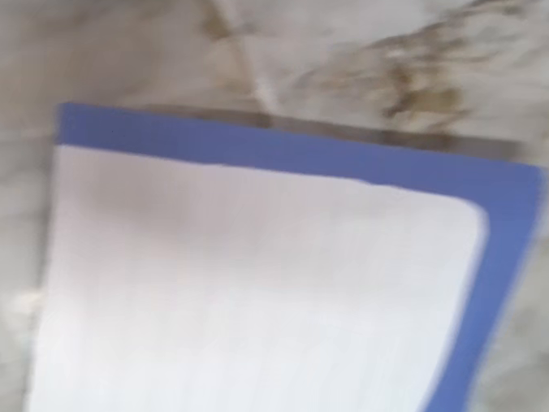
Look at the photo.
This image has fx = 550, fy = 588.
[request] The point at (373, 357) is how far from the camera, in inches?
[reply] 6.4 inches
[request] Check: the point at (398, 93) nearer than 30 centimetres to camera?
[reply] yes
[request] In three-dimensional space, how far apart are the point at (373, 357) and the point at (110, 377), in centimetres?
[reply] 7.1 centimetres
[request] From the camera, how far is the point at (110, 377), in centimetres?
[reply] 14.1 centimetres
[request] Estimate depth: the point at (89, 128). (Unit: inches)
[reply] 4.7 inches
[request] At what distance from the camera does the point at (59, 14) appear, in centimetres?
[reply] 10.9 centimetres
